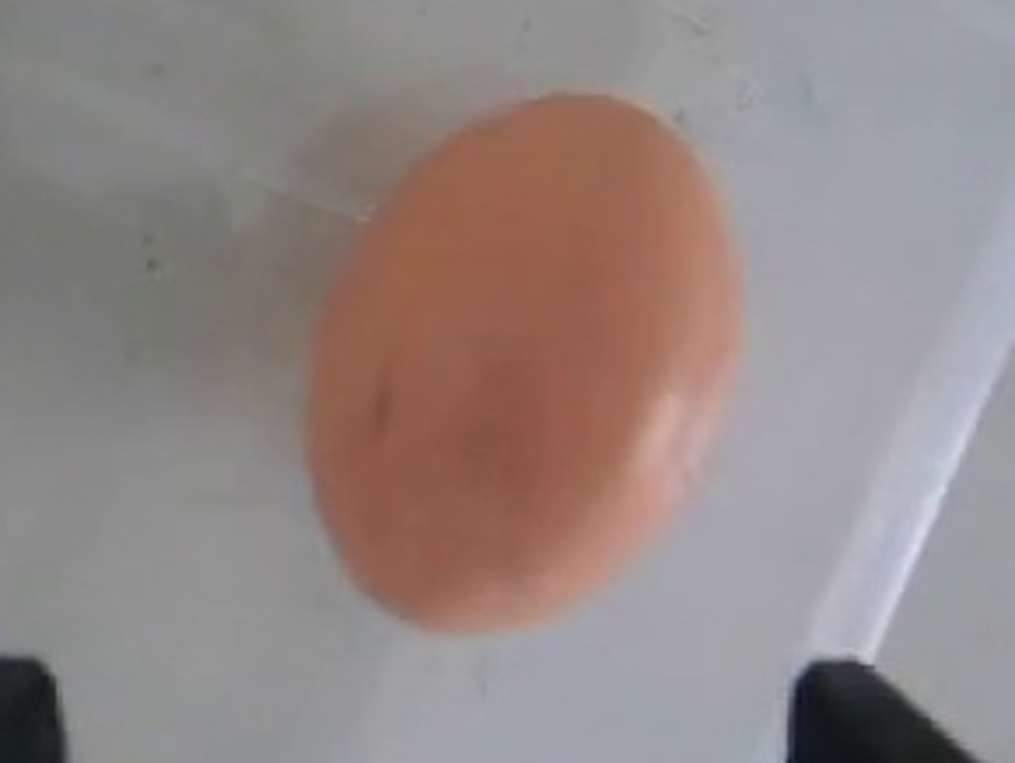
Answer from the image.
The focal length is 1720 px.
From where this photo was taken, how far away is the brown egg?
[a] 16.0 cm
[b] 25.6 cm
[c] 40.8 cm
[d] 65.0 cm
a
Let me know whether the brown egg exceeds 7 cm in width.
[a] No
[b] Yes
a
